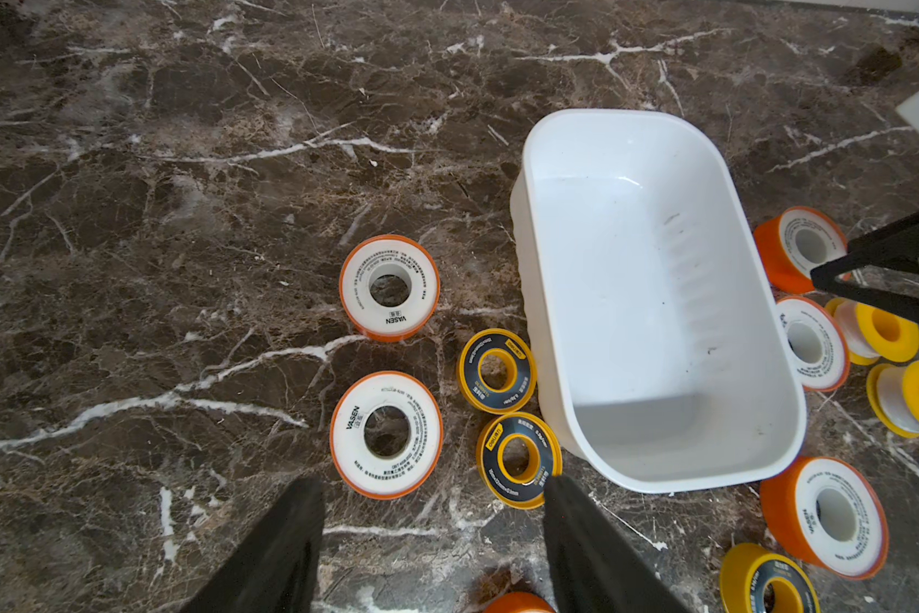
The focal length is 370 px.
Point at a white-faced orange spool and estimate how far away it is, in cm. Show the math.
Location: (389, 255)
Endpoints: (368, 239), (412, 335)
Size in the image = √((412 − 368)² + (335 − 239)²) = 106 px
Real size ≈ 7.3 cm
Distance = focal length × real size / size in the image = 370 × 7.3 / 106 = 25.5 cm
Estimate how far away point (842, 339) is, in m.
0.299
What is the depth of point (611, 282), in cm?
30.9
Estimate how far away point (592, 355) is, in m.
0.288
